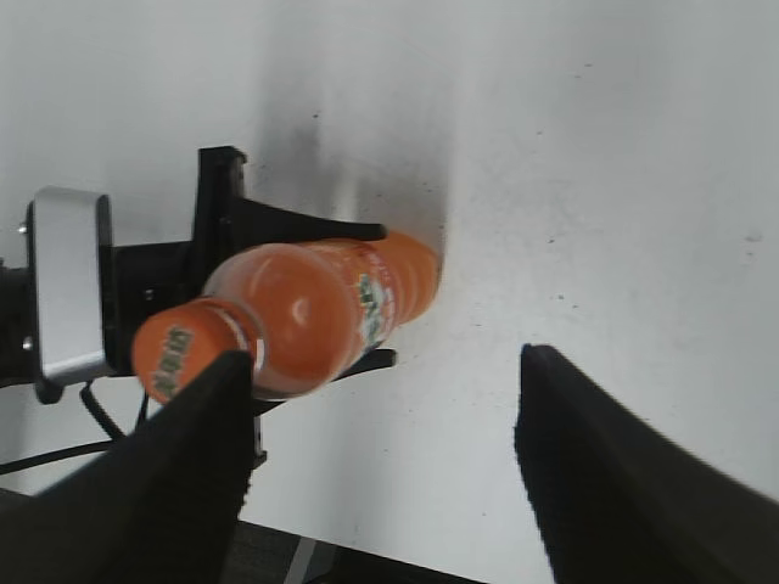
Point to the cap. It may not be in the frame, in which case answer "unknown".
(184, 353)
